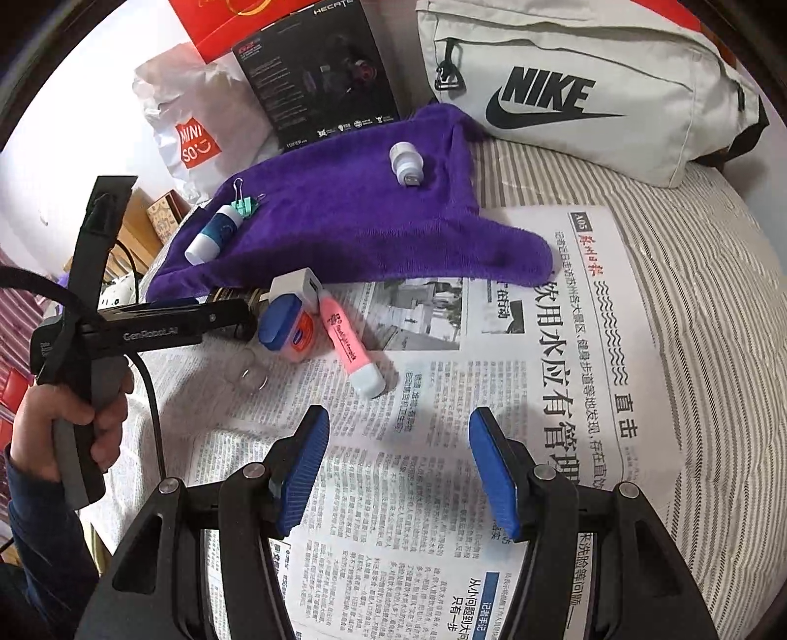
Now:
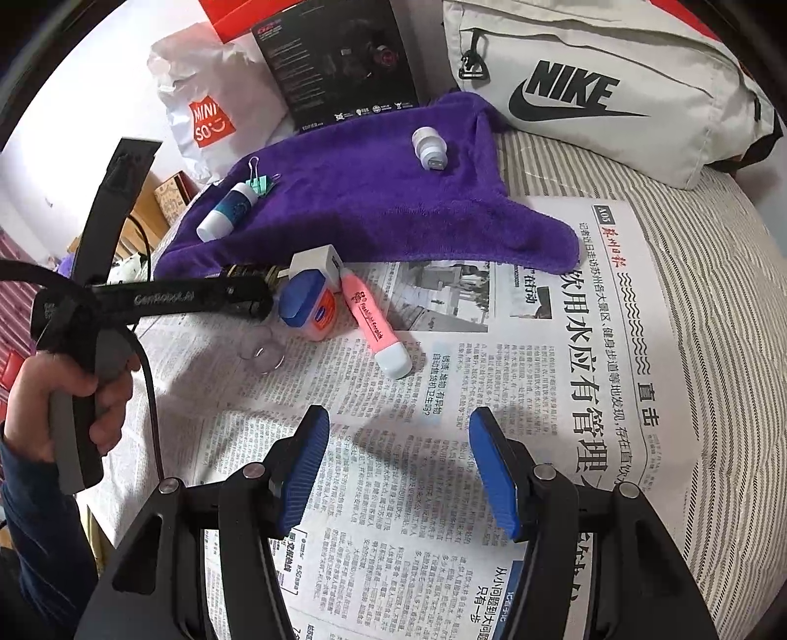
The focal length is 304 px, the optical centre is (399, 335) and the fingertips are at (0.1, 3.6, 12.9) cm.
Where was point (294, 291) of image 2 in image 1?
[273, 315]
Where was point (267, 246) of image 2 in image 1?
[253, 268]
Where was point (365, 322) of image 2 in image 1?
[340, 344]
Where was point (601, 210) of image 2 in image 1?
[578, 217]
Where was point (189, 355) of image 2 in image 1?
[181, 377]
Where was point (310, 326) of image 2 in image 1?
[289, 349]
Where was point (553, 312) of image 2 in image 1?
[526, 326]
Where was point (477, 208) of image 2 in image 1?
[447, 227]
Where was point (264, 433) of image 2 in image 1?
[249, 451]
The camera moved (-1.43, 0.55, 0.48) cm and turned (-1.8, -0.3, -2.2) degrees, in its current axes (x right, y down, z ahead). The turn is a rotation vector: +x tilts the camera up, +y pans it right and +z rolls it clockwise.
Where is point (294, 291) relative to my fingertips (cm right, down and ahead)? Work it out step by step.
Same point in image 1: (273, 315)
Lens distortion: too large to triangulate
Depth by eye ≈ 16.3 cm
Right of the camera ≈ -5.9 cm
Down from the camera ≈ -2.5 cm
Offset = (right, down, depth) − fingertips = (-5.9, -2.5, 16.3) − (0.1, 3.6, 12.9) = (-6.0, -6.1, 3.4) cm
Would the fingertips close on that exact spot? no
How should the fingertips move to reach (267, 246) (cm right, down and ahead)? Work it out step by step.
Same point in image 1: (253, 268)
Lens distortion: too large to triangulate
Depth by eye ≈ 21.3 cm
Right of the camera ≈ -10.3 cm
Down from the camera ≈ -6.9 cm
Offset = (right, down, depth) − fingertips = (-10.3, -6.9, 21.3) − (0.1, 3.6, 12.9) = (-10.4, -10.5, 8.4) cm
Would the fingertips close on that exact spot? no
